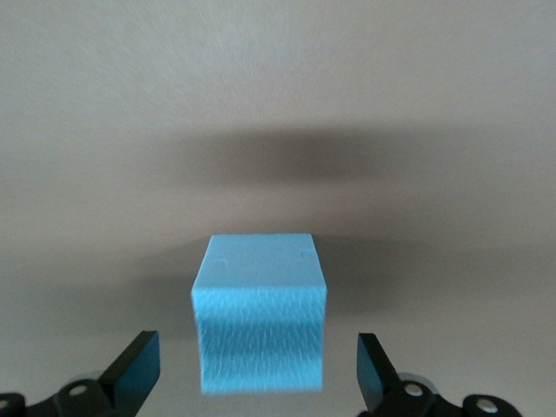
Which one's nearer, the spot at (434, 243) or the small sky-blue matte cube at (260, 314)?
the small sky-blue matte cube at (260, 314)
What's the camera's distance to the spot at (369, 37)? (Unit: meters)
about 0.174 m
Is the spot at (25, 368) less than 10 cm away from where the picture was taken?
nope
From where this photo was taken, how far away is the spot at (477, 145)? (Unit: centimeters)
about 19.8 cm
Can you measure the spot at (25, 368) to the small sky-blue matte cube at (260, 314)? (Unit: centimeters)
about 20.7 cm
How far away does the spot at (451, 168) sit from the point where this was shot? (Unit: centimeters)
about 20.2 cm
